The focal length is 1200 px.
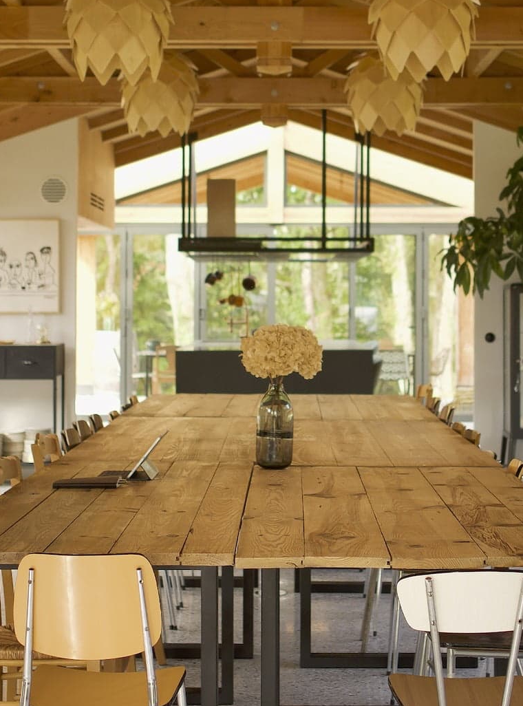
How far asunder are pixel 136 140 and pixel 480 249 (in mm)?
4878

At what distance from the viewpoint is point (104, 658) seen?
2.86 meters

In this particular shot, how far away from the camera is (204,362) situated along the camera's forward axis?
9986mm

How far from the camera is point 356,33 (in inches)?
288

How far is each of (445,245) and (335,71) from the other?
395 centimetres

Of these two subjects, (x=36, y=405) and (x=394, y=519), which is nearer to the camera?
(x=394, y=519)

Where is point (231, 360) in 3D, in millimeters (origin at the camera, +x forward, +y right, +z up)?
(9959, -247, -59)

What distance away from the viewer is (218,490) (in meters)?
3.89

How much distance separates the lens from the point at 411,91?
521 centimetres

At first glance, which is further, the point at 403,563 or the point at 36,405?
the point at 36,405

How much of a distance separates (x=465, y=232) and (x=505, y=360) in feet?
4.52

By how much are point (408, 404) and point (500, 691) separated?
12.5 feet

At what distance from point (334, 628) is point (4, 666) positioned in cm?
230

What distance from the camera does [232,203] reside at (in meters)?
9.18

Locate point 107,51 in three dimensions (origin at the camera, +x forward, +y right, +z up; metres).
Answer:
(3.79, -0.49, 0.95)

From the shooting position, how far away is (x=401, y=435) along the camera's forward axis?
5.42 metres

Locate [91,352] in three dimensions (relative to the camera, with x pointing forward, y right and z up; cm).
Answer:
(1443, -204, 1)

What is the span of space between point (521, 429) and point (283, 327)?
5.90m

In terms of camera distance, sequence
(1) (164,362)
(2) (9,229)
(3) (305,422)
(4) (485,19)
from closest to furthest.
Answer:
(3) (305,422), (4) (485,19), (2) (9,229), (1) (164,362)

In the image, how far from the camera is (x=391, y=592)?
5.79 m

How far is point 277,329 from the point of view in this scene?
4393 millimetres

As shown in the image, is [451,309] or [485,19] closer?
[485,19]

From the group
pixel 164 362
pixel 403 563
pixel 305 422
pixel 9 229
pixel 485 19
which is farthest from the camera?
pixel 164 362
